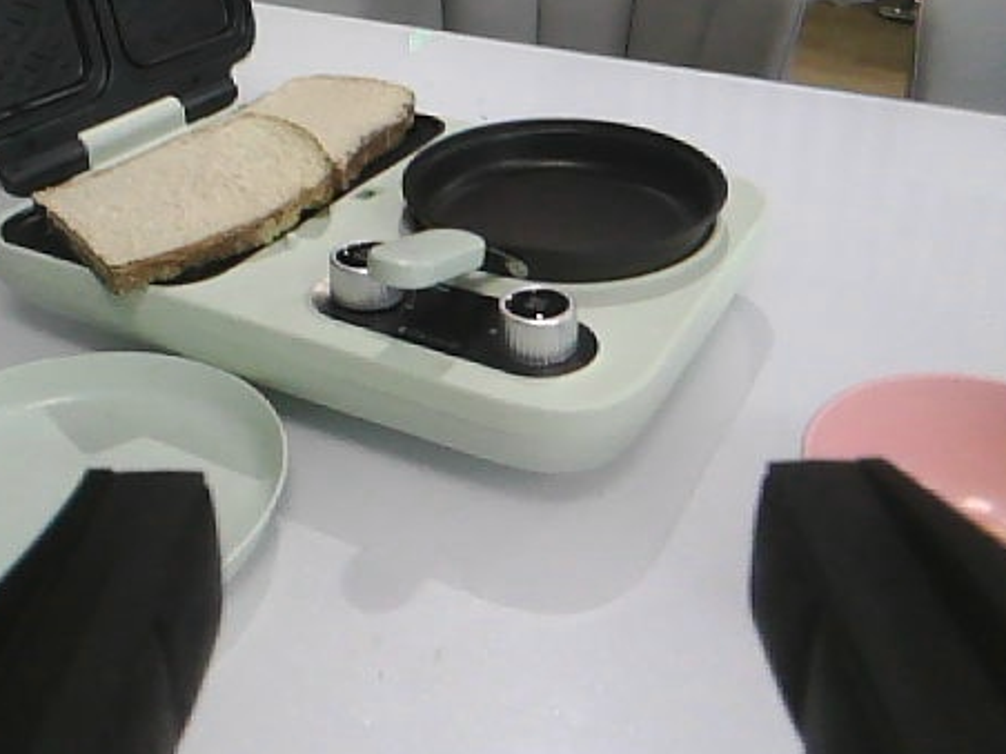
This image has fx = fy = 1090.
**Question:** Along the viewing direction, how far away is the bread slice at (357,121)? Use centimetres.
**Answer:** Roughly 63.8 cm from the viewpoint.

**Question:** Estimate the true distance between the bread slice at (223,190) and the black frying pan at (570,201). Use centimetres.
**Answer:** Close to 18.2 cm.

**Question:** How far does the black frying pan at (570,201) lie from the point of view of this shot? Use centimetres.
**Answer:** Looks like 58.8 cm.

